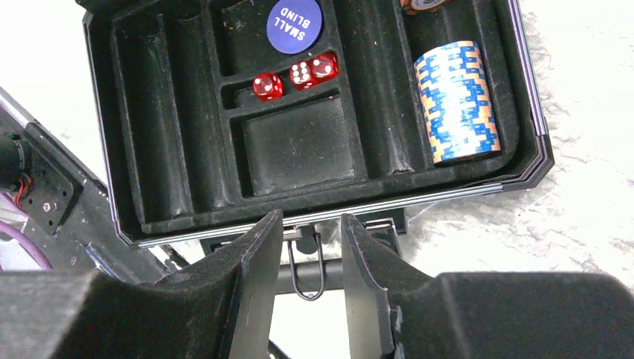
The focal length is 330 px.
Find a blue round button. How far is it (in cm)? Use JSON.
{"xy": [296, 20], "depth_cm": 25.6}
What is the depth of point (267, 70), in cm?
26.1
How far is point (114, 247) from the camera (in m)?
0.34
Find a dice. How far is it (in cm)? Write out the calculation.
Location: (267, 82)
Edges: (254, 89), (281, 83)
Size in pixels = √((281 - 254)² + (89 - 83)²) = 28 px
Actual size ≈ 2.3 cm
Depth = focal length · actual size / size in pixels = 330 · 2.3 / 28 = 27.1 cm
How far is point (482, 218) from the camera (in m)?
0.23
